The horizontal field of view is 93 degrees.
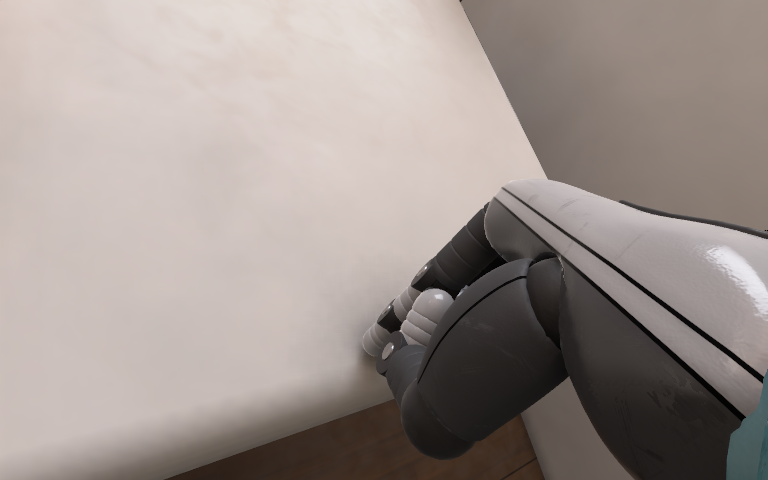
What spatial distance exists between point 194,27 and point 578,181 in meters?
0.996

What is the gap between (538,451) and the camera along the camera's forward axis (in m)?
1.117

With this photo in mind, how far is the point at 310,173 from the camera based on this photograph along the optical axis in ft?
0.674

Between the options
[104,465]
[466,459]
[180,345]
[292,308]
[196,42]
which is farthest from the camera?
[466,459]

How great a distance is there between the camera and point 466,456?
1.006 m

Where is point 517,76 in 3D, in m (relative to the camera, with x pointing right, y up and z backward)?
(0.408, 0.499, -1.122)

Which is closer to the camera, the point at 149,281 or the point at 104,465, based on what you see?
the point at 104,465

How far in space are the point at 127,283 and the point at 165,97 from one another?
97 mm

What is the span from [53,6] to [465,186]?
0.813 feet

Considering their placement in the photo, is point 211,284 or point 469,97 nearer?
point 211,284

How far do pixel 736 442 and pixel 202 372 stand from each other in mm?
148

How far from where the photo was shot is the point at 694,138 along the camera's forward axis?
0.777 meters

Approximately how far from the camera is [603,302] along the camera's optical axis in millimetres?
63

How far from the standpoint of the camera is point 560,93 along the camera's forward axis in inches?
39.88

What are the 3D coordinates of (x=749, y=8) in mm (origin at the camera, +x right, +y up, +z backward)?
(696, 441, -700)

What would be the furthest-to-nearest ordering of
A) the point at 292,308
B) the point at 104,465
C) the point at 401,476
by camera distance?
the point at 401,476 > the point at 292,308 > the point at 104,465

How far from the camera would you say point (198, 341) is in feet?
0.467

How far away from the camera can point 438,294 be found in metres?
0.135

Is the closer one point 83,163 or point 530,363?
point 530,363

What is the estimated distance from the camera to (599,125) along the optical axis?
0.932m

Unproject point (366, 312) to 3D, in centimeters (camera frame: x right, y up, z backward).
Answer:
(-0.9, -3.6, -18.5)

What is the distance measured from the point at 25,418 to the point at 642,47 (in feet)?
3.722

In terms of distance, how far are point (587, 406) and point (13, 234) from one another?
0.591ft
